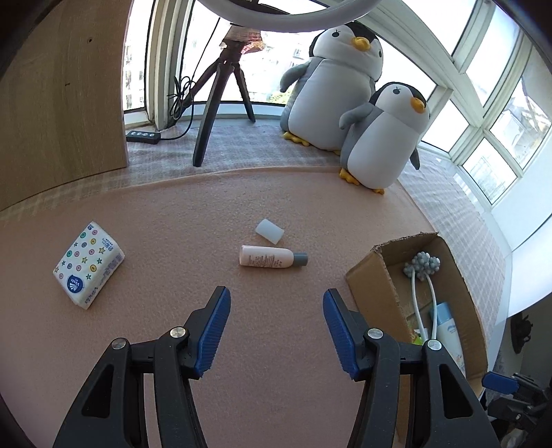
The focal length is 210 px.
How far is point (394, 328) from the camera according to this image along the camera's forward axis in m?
0.167

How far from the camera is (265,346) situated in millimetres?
178

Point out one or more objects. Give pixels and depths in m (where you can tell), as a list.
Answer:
- small pink bottle [272, 257]: 0.214 m
- power strip [143, 136]: 0.284 m
- wooden panel [58, 103]
- tissue pack [89, 263]
- pink mat [206, 214]: 0.244 m
- translucent white cap [270, 232]: 0.240 m

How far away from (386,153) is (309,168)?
0.446ft

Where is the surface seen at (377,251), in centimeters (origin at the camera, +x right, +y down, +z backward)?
(9.9, 1.6, -19.2)

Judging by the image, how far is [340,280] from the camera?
0.794 ft

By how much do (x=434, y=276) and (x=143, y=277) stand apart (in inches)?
15.53

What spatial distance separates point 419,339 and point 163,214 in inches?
13.95

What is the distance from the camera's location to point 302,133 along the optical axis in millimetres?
385

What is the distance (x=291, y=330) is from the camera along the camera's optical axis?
0.194m

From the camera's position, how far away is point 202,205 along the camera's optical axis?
249 millimetres

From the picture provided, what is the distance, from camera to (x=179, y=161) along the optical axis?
283 mm

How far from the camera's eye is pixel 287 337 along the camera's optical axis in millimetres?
189

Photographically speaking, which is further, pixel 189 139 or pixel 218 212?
pixel 189 139

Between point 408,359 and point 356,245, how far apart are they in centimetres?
23.1

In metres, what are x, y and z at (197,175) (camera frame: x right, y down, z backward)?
(-0.109, -0.082, -0.271)

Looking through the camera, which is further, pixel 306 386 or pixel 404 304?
pixel 404 304

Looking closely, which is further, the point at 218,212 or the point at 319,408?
the point at 218,212
